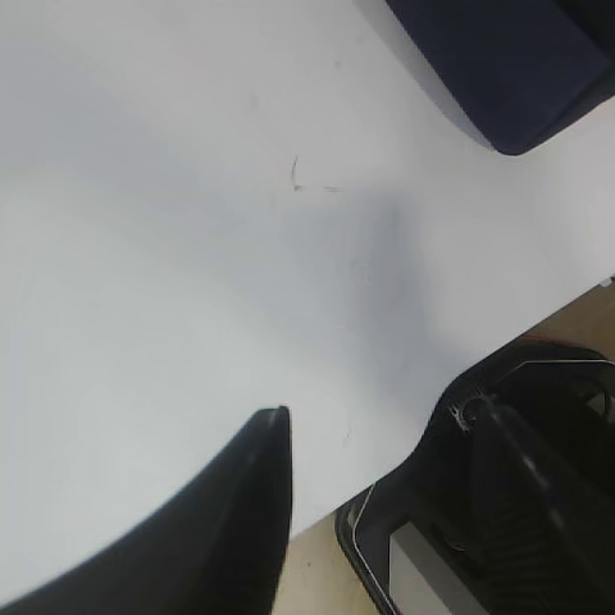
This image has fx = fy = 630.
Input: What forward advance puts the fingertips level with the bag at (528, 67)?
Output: 227 mm
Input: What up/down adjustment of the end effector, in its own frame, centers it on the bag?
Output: up by 62 mm
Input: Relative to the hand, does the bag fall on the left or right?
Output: right
